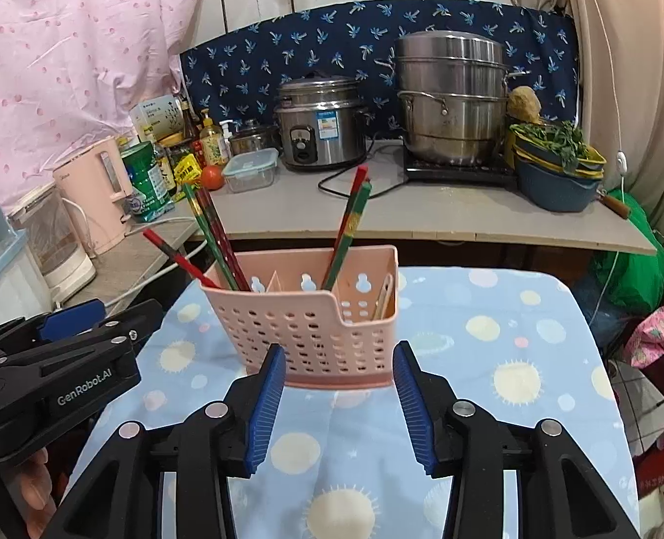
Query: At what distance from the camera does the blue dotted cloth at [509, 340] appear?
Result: About 0.334 m.
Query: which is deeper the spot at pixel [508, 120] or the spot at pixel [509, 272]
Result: The spot at pixel [508, 120] is more distant.
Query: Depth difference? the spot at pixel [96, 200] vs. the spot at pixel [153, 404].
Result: Around 0.198 m, I think.
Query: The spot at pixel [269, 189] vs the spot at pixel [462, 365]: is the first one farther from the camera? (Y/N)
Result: Y
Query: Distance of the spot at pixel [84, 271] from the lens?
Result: The spot at pixel [84, 271] sits about 0.461 m away.
